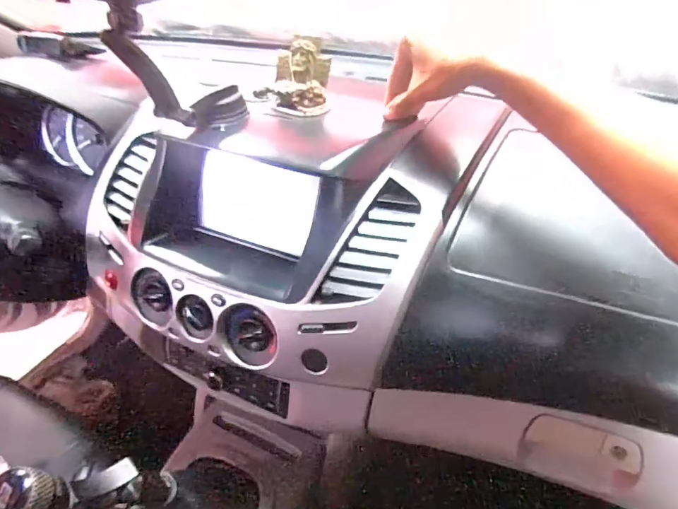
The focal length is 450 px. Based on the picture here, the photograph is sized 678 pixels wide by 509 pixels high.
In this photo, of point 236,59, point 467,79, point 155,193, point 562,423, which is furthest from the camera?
point 236,59

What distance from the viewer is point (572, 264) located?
417mm

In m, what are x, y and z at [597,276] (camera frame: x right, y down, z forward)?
(0.233, 0.019, 0.406)

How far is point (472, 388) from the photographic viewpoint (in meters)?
0.456

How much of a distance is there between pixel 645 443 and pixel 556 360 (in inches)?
3.94

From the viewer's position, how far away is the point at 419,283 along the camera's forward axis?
41.3cm

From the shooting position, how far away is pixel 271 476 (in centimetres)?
65.3

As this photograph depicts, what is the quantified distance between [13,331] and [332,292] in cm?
111.8

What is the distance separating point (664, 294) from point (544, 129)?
0.173 metres

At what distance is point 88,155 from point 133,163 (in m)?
0.247

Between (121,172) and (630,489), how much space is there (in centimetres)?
63.4

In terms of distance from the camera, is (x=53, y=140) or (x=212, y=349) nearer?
(x=212, y=349)

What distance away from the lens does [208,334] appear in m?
0.469

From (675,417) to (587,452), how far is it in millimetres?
82

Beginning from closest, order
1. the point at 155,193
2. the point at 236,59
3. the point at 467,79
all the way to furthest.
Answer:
the point at 467,79 → the point at 155,193 → the point at 236,59

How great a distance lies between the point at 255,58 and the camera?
2.291ft

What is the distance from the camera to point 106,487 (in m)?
0.393

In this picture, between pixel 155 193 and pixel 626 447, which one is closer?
pixel 626 447

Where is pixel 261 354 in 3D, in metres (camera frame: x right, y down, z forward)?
(-0.078, 0.101, 0.457)

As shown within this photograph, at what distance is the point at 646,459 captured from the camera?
0.410m

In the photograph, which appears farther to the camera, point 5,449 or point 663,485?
point 5,449

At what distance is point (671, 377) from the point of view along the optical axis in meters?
0.394

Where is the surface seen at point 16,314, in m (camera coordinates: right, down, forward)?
(-0.820, 0.152, 1.147)
